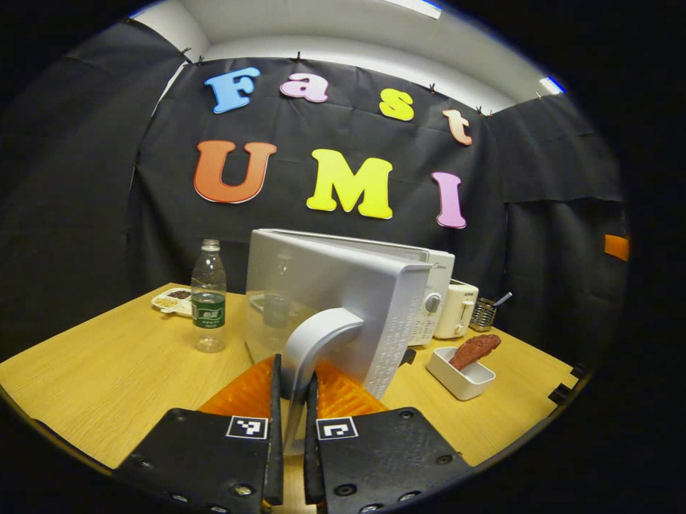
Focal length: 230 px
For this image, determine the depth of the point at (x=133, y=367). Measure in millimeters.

183 millimeters.

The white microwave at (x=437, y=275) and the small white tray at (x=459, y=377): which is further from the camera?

The white microwave.

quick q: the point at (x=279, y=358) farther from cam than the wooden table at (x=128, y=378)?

No.

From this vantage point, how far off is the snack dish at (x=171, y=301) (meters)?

0.426 meters.

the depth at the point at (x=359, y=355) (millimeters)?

121 millimeters.

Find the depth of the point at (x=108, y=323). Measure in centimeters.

24.7 centimeters.

